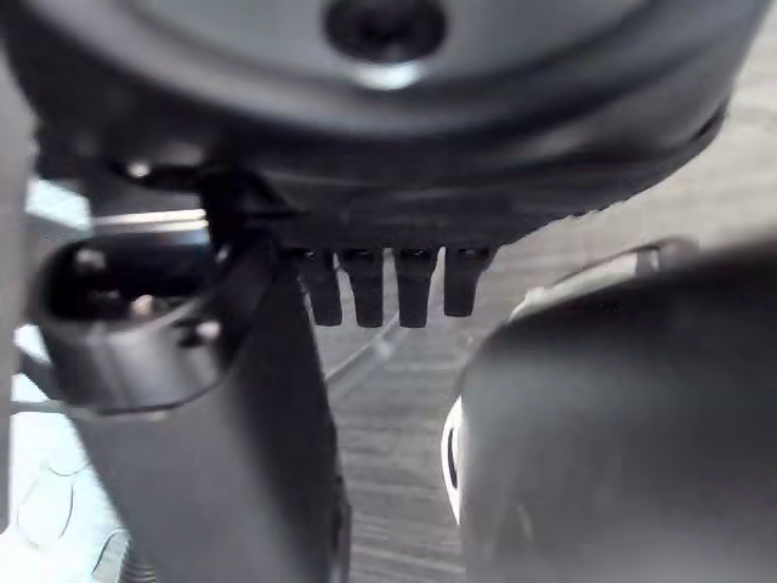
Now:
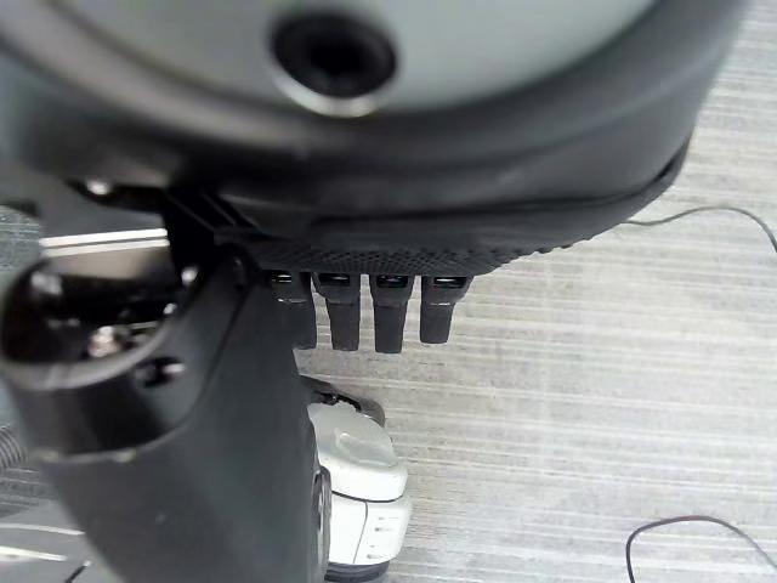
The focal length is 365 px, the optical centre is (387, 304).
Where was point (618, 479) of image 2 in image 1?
out of view
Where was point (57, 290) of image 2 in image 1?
moved
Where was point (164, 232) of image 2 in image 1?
moved
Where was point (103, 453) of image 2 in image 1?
on the gripper
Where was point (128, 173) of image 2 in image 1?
moved
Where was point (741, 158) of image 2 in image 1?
out of view
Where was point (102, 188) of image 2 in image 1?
moved
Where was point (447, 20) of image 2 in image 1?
out of view
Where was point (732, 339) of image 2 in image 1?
out of view
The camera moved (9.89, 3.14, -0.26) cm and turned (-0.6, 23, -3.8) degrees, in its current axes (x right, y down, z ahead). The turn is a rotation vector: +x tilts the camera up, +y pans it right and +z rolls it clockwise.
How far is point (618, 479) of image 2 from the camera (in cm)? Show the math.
In image 1: out of view, so can't triangulate
Depth ≈ 55.9 cm
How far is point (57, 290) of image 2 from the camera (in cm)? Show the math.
In image 1: it moved, so can't triangulate
Depth ≈ 4.9 cm
